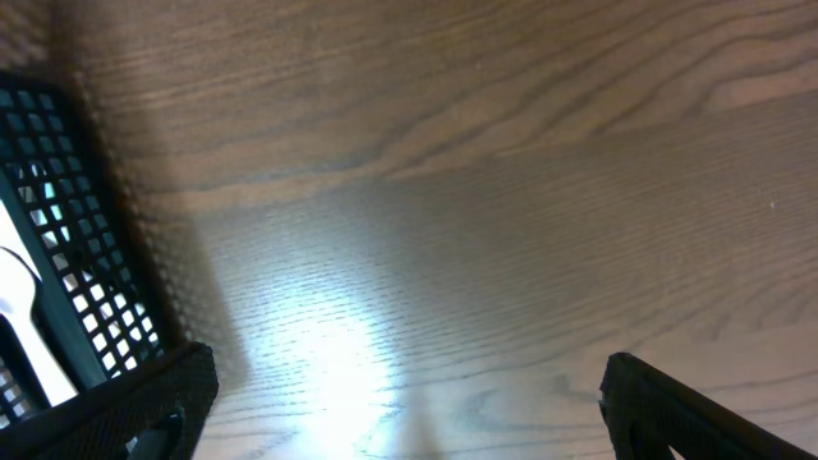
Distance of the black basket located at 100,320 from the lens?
Roughly 23.8cm from the viewpoint.
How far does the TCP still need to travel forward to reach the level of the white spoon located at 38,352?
About 15.5cm along the axis.
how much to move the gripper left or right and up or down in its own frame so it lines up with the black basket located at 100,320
Move 17.8cm to the left and 7.6cm down.
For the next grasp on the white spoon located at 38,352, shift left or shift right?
Left, judging by the image.
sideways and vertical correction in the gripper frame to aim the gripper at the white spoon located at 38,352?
Go 26.1cm to the left and 13.0cm down.
